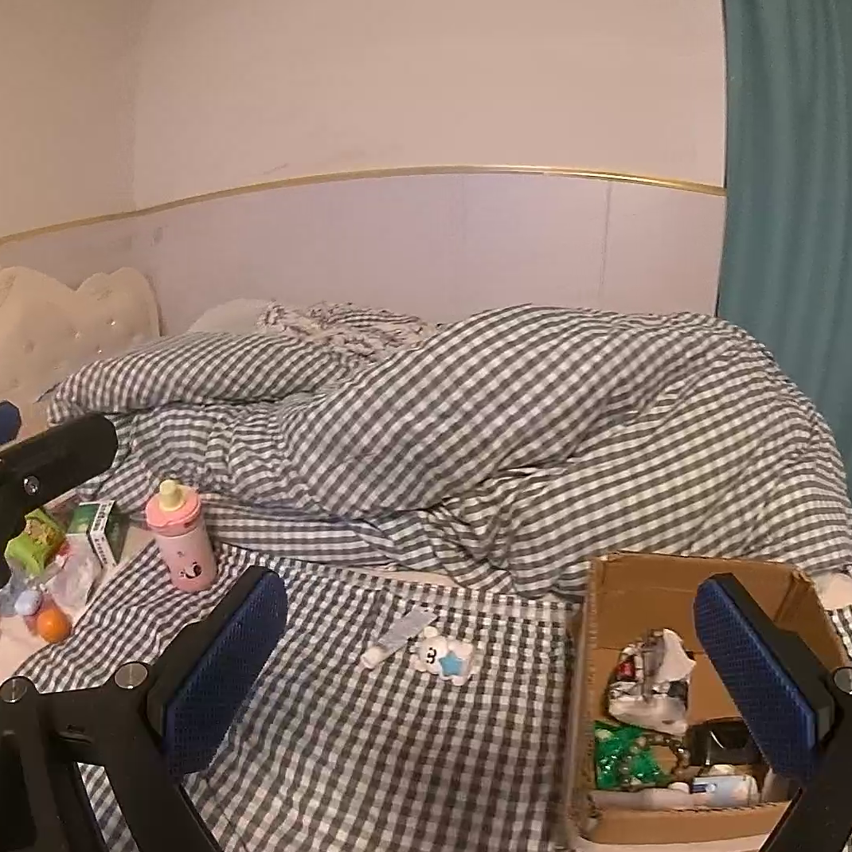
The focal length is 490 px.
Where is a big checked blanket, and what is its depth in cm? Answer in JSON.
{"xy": [494, 413], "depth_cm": 57.0}
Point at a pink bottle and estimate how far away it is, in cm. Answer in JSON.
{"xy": [181, 537], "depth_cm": 54.6}
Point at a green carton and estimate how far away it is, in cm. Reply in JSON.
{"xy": [99, 529], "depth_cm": 56.5}
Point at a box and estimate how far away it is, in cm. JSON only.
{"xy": [653, 592], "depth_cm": 46.4}
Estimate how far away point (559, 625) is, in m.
0.562
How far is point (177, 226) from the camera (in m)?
1.407
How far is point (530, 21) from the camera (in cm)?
100.9
